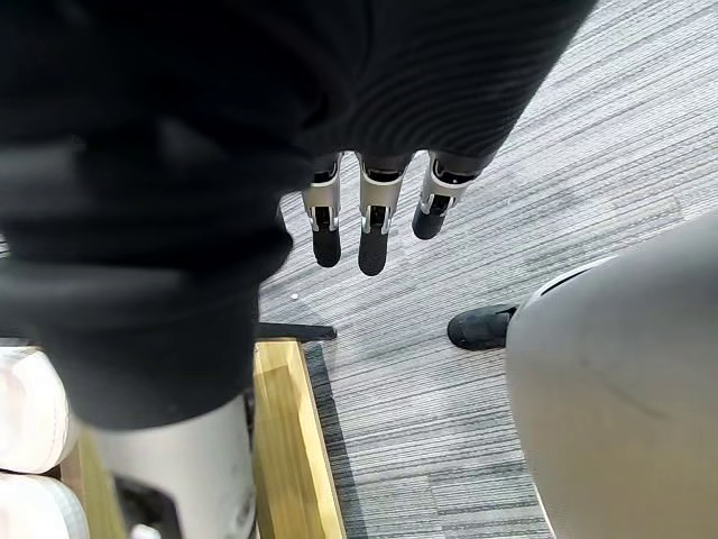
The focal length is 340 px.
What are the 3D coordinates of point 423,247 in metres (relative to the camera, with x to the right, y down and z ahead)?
(0.133, -0.065, 0.606)

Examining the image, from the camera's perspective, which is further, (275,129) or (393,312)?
(393,312)

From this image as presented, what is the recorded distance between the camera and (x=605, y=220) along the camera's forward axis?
1.595ft

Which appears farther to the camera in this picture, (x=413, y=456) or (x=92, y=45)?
(x=413, y=456)

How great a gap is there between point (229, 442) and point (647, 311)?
0.420ft

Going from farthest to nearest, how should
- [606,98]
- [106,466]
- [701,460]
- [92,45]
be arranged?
1. [606,98]
2. [701,460]
3. [106,466]
4. [92,45]

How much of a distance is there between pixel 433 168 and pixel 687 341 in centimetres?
9.0

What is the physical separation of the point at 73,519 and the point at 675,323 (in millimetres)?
352

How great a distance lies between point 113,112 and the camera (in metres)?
0.035

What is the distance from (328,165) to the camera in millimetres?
103

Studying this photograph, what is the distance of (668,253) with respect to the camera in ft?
0.366

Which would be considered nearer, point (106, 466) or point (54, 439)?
point (106, 466)

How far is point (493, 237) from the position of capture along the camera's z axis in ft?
1.817

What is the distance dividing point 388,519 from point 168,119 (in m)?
0.699

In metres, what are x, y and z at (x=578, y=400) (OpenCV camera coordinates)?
(0.085, 0.043, 0.125)

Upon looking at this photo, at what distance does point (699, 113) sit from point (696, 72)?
0.205ft

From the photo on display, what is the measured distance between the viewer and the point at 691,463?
0.091 meters

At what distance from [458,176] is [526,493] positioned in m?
0.563

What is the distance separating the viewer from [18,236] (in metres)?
0.039

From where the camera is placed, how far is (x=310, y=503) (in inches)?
21.30

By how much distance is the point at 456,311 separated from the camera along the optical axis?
1.868 feet

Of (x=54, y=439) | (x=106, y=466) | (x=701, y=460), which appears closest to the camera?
(x=106, y=466)

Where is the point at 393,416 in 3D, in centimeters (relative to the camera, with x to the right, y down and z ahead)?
(7.8, 23.4, 60.1)
